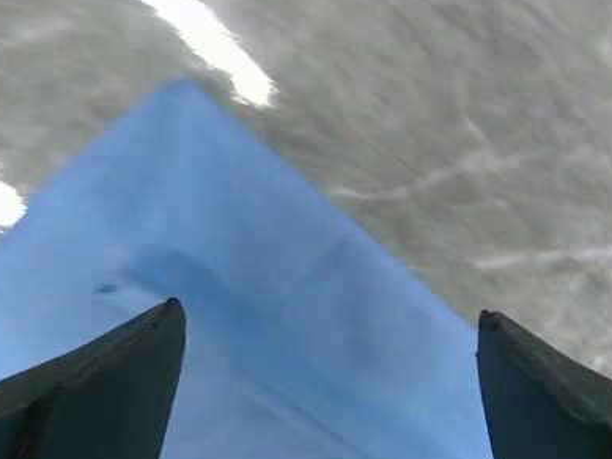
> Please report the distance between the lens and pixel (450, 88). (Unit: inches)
10
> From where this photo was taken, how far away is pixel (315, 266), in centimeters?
25
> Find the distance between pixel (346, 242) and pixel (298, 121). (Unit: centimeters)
5
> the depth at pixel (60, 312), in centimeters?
24
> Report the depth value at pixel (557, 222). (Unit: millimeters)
269
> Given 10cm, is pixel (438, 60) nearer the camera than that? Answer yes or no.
No
